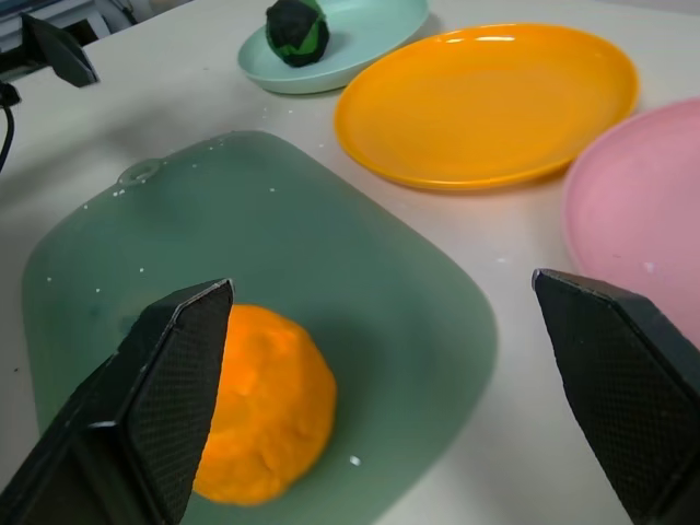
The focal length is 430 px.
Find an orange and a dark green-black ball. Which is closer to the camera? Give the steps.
Orange: pixel (276, 401), depth ≈ 13.8 cm
Dark green-black ball: pixel (298, 33), depth ≈ 40.3 cm
Depths: 13.8 < 40.3
Answer: orange
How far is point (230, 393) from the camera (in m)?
0.139
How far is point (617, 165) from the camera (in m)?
0.231
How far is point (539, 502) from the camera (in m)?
0.145
